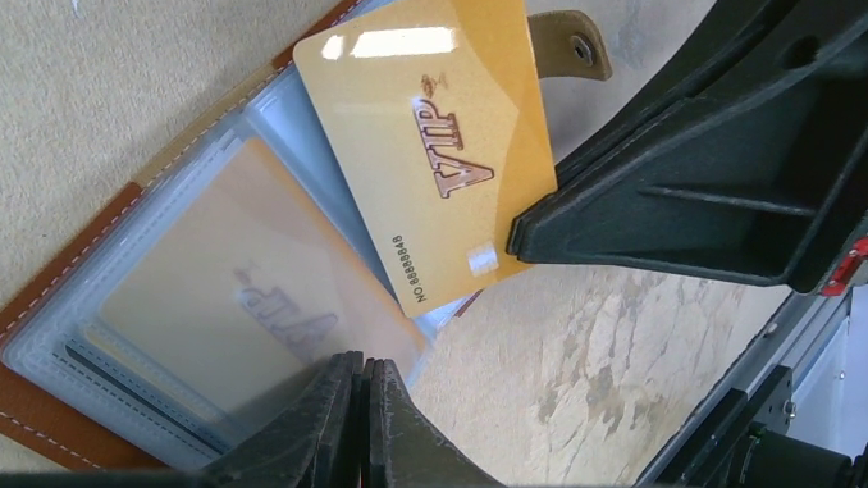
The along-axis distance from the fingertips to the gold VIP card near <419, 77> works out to 40 mm.
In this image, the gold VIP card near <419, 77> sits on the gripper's right.
